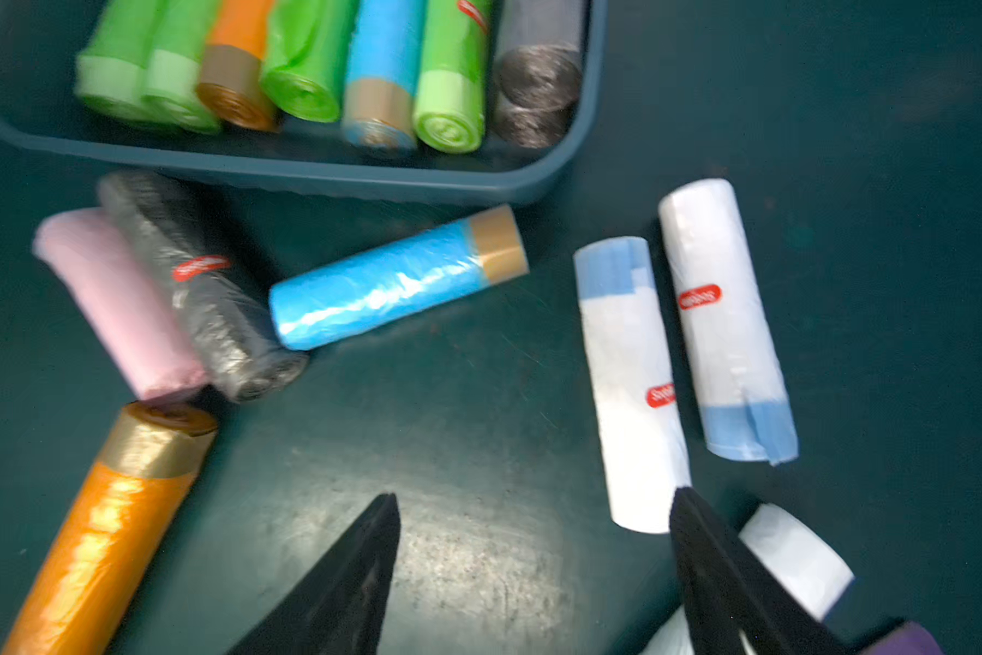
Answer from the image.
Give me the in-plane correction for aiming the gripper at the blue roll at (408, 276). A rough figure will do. 70 millimetres to the left / 10 millimetres up.
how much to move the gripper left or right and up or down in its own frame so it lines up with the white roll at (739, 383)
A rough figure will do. 114 millimetres to the right / 31 millimetres down.
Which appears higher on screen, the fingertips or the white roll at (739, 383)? The white roll at (739, 383).
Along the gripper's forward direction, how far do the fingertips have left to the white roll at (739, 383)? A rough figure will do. ~100 millimetres.
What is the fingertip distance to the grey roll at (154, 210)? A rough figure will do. ~289 millimetres.
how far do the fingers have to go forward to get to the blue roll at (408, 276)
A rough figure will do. ~142 millimetres.
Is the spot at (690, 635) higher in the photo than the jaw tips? No.
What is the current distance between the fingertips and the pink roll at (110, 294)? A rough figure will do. ~293 millimetres.
